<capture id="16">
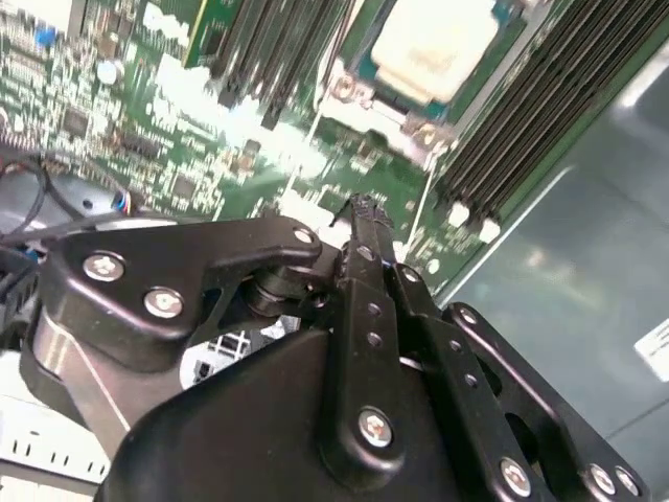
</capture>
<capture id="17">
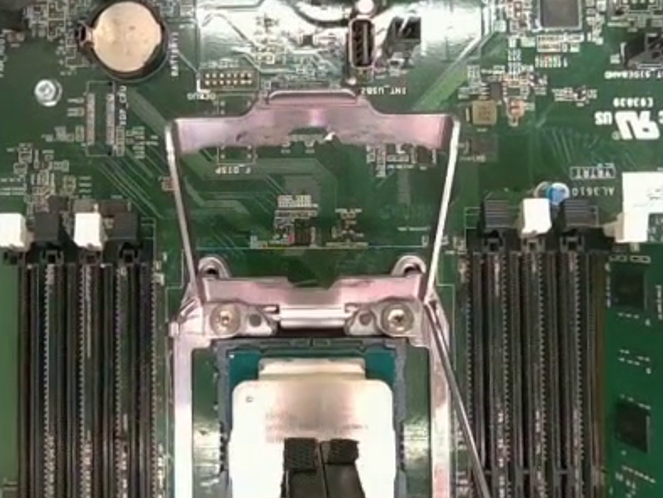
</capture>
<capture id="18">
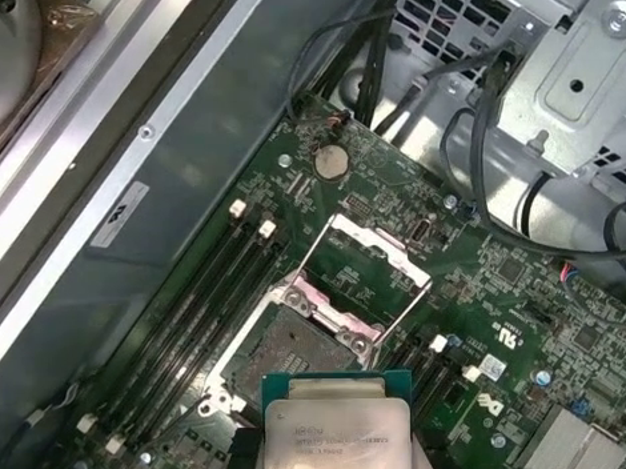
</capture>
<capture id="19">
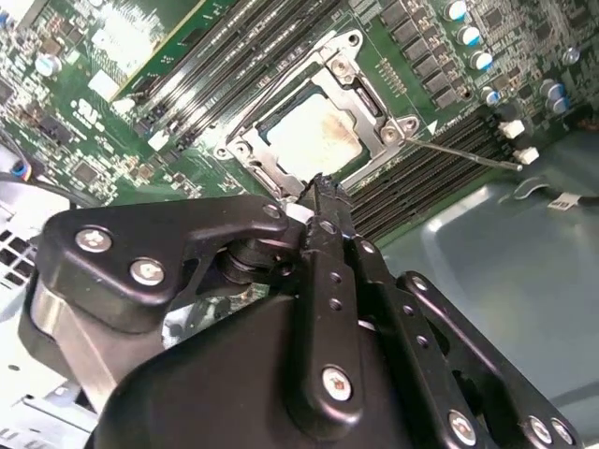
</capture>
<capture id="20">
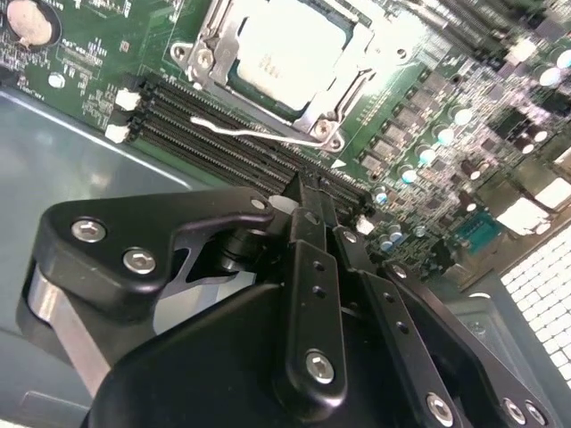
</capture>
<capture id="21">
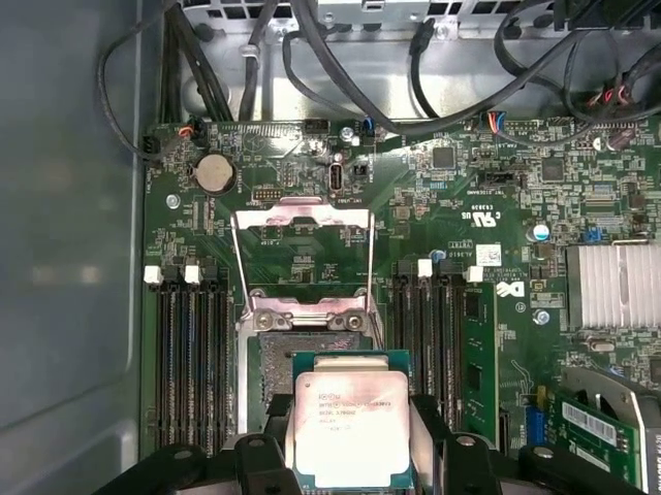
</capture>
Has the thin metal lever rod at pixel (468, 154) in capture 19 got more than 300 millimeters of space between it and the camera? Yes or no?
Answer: No
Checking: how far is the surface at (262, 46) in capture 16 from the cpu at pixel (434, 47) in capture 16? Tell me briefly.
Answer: Roughly 74 millimeters in a straight line.
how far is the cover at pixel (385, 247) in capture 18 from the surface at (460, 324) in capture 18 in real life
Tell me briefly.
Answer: Close to 81 millimeters.
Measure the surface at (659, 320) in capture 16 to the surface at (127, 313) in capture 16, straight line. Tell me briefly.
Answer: Around 317 millimeters.
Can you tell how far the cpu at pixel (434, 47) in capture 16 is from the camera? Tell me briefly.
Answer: About 175 millimeters.
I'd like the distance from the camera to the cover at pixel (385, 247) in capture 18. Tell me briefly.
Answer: It's roughly 264 millimeters from the lens.
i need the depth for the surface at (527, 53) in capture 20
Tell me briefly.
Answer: I'd say 153 millimeters.
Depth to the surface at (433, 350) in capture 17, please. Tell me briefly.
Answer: The surface at (433, 350) in capture 17 sits about 187 millimeters away.
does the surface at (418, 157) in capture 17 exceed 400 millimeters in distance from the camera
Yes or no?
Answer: No
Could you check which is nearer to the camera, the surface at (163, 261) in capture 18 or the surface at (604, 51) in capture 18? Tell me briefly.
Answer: The surface at (604, 51) in capture 18 is in front.
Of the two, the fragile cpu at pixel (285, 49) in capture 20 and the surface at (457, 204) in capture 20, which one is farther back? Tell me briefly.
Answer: The surface at (457, 204) in capture 20, it's more distant.
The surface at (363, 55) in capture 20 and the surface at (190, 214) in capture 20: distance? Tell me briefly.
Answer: Approximately 126 millimeters.
